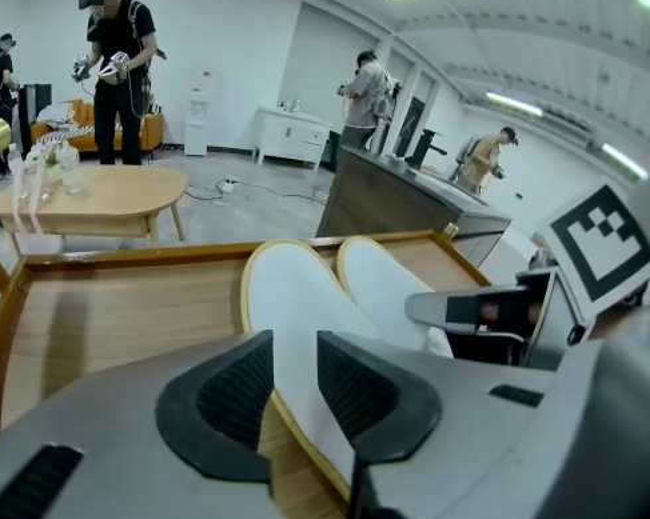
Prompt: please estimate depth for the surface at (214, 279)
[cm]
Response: 17.7 centimeters.

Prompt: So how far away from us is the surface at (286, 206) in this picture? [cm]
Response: 177.6 centimeters.

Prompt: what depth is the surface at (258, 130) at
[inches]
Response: 94.2 inches.

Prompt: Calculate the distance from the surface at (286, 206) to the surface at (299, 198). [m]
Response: 0.269 meters.

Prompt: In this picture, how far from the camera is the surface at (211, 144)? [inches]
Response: 90.6 inches.

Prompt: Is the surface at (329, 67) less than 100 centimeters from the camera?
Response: Nope.

